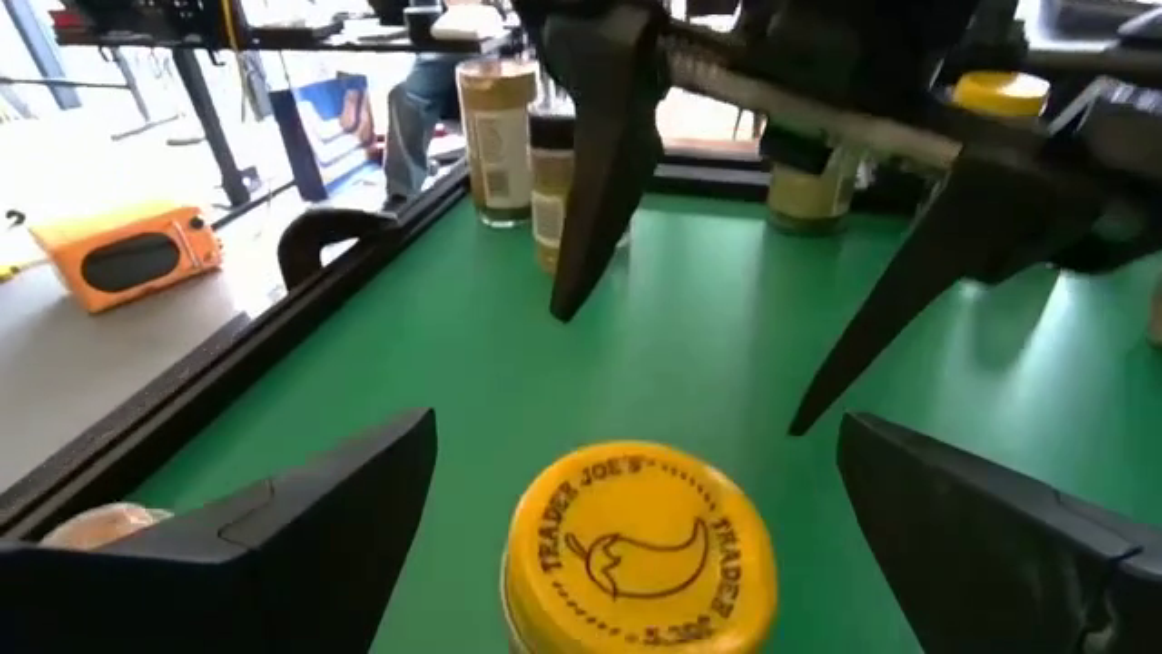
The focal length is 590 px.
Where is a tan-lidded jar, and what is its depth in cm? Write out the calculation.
Pixel: (494, 80)
Edges: (496, 60), (496, 226)
Size in the image = 226 - 60 = 166 px
True size: about 11.6 cm
Depth = focal length * true size / size in the image = 590 * 11.6 / 166 = 41.2 cm
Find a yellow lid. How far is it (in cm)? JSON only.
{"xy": [1003, 93], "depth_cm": 34.3}
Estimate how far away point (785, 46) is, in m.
0.15
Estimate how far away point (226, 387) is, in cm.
29.1
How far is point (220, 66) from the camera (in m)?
2.51
